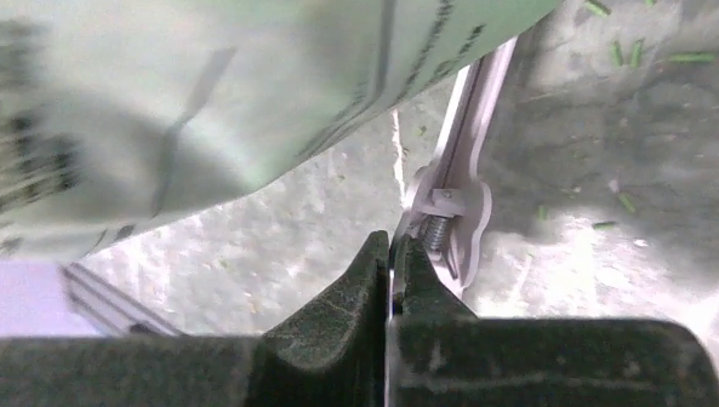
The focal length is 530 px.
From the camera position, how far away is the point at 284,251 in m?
0.286

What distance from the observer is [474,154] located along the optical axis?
0.566 feet

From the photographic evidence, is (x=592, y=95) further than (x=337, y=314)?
Yes

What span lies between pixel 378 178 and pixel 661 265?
0.112 m

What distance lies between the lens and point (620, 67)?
134 millimetres

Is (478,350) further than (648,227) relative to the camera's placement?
No

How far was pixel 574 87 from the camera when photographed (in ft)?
0.475

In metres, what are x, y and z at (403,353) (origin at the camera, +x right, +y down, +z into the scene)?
(0.003, 0.010, 0.034)

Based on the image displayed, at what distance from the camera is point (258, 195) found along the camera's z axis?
11.36 inches

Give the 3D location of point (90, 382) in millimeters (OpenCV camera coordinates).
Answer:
(-17, 11, 35)

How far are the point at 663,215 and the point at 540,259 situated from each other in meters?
0.044

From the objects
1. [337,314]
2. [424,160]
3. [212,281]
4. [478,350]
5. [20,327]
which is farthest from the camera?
[20,327]

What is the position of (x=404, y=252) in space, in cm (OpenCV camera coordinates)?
(1.2, 1.2, 13.3)

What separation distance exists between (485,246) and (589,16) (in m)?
0.085

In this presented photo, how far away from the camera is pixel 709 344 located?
0.136m

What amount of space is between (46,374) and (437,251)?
0.505ft

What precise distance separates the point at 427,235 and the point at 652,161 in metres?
0.076

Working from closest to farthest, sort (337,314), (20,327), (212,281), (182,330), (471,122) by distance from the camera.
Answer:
(337,314) → (471,122) → (212,281) → (182,330) → (20,327)

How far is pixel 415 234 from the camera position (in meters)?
0.181

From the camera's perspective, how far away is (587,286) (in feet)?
0.524

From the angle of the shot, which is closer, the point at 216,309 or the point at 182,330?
the point at 216,309

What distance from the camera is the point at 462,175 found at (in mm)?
176

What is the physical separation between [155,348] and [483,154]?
152 millimetres
